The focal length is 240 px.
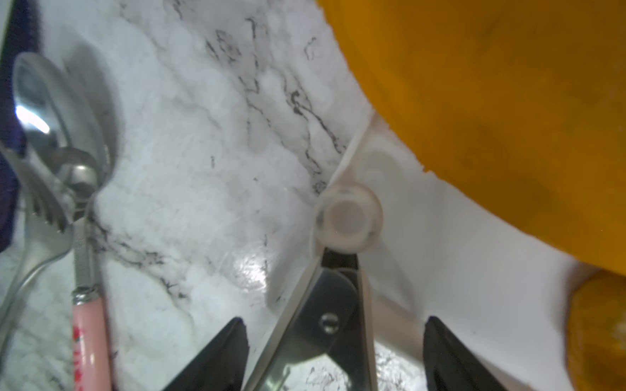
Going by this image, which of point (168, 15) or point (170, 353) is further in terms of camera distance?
point (170, 353)

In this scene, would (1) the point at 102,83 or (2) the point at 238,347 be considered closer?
(2) the point at 238,347

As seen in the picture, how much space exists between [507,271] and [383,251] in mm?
51

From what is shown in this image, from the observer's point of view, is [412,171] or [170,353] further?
[170,353]

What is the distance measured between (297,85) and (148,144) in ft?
0.243

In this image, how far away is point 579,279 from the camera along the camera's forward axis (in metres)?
0.089

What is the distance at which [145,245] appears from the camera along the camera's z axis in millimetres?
122

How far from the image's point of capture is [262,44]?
0.101 metres

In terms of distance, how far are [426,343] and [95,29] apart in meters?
0.181

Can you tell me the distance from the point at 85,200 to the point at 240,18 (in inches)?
4.07

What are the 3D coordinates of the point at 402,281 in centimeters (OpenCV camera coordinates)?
(4.0, 3.5, 10.2)

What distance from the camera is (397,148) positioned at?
94 mm

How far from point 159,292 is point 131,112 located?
3.20 inches

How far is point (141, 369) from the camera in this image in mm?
131

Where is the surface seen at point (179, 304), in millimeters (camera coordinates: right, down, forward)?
(-65, 50, 123)

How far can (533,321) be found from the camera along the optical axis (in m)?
0.093

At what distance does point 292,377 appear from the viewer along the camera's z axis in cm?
11.8

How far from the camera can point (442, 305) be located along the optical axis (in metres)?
0.100

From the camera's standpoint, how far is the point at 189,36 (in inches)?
4.17

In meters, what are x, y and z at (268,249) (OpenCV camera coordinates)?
(-0.020, 0.023, 0.111)
